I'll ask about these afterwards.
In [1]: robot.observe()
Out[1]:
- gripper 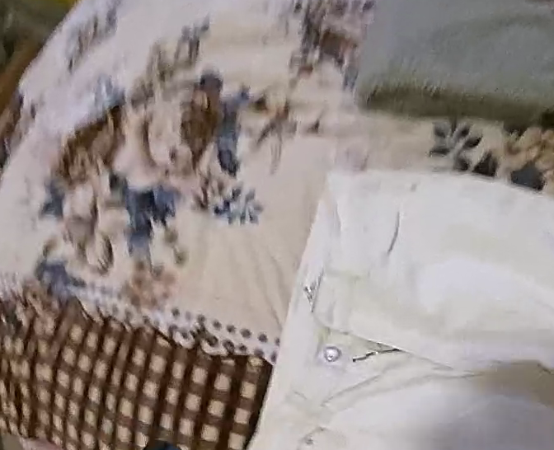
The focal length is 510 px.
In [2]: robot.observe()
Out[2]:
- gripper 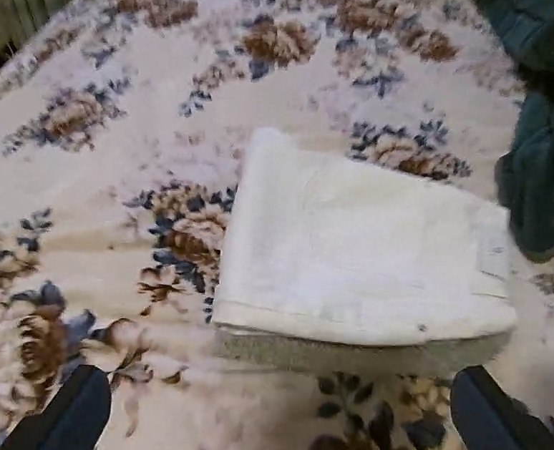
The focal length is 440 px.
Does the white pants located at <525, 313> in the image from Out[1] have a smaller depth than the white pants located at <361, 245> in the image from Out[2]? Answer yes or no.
no

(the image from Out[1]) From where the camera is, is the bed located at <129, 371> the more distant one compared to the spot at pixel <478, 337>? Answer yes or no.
yes

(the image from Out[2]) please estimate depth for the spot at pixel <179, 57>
approx. 77.0 cm

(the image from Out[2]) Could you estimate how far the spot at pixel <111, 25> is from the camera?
approx. 87.2 cm

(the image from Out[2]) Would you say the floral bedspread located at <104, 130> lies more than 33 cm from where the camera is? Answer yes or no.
yes

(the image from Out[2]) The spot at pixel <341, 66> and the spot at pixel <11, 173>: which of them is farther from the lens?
the spot at pixel <341, 66>

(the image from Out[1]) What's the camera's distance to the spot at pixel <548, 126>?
approx. 53.8 cm

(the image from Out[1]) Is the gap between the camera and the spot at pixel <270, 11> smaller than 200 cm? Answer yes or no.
yes

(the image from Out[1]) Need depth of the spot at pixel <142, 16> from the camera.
approx. 83.8 cm

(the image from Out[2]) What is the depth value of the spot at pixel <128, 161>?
approx. 60.5 cm

